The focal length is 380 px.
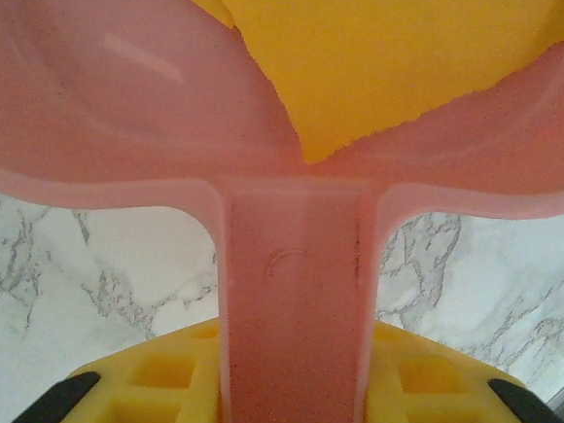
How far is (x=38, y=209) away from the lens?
105 millimetres

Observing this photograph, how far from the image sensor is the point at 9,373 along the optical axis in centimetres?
12.9

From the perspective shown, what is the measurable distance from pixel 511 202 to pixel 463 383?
3.4 cm

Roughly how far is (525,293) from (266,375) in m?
0.111

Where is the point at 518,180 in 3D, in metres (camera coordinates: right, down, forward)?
(0.041, -0.005, 0.065)

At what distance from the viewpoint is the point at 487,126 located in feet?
0.269

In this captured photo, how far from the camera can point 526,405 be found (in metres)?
0.061

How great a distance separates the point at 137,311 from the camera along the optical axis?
122 millimetres

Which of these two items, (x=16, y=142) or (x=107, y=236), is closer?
(x=16, y=142)

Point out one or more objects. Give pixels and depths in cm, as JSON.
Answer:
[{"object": "pink dustpan", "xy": [98, 104], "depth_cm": 8.6}]

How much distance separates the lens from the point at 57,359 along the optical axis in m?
0.128

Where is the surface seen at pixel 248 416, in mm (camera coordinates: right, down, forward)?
(-6, 38, 69)

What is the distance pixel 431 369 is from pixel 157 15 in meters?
0.092

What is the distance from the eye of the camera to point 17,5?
78mm

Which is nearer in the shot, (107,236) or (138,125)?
(138,125)

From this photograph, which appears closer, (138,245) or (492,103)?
(492,103)

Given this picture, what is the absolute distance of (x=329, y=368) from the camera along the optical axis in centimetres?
6.8

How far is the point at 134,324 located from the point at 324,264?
86mm
